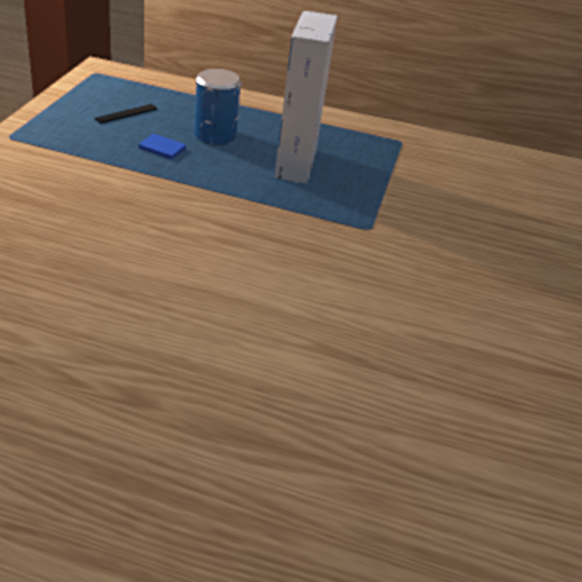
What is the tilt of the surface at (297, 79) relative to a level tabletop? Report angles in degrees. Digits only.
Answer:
90
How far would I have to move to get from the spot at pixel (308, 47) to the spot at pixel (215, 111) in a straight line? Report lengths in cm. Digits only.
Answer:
22.2
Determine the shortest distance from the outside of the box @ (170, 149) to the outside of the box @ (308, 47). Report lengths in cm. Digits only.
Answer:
15.8
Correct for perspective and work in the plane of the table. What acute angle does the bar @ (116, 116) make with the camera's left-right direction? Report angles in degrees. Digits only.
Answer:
40
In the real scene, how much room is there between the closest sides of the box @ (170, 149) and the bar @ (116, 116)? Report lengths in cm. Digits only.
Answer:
8.8
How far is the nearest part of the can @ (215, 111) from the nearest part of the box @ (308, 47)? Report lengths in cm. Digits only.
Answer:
8.6
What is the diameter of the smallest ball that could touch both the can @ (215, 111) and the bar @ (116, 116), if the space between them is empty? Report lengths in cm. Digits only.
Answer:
10.1
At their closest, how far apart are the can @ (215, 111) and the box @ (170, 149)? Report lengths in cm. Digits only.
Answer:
3.4
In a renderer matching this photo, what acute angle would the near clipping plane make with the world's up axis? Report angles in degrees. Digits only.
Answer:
40
